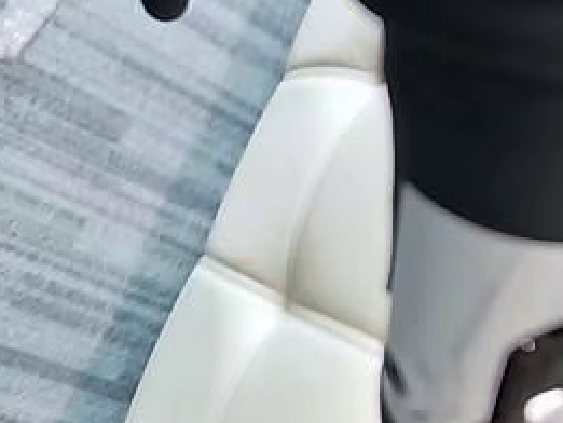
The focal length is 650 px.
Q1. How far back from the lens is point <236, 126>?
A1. I'd estimate 697 millimeters.

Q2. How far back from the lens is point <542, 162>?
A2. I'd estimate 63 millimeters.

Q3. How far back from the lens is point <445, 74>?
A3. I'd estimate 62 millimeters.

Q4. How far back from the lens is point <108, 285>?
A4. I'd estimate 642 millimeters.

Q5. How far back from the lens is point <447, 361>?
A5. I'd estimate 80 millimeters.

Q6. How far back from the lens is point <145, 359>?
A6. I'd estimate 670 millimeters.

